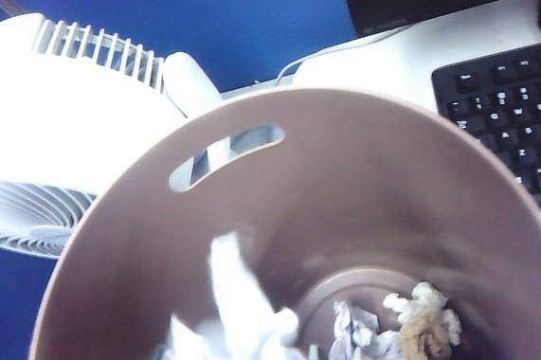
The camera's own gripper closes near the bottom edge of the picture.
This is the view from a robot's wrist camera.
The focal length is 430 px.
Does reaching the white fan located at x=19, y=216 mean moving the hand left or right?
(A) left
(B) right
(A) left
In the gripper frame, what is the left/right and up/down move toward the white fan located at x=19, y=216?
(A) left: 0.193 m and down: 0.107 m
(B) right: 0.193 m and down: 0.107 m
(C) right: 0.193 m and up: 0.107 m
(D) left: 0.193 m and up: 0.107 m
(A) left: 0.193 m and down: 0.107 m
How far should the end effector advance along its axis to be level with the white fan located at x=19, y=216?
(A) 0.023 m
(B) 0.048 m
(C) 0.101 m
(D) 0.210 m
(D) 0.210 m
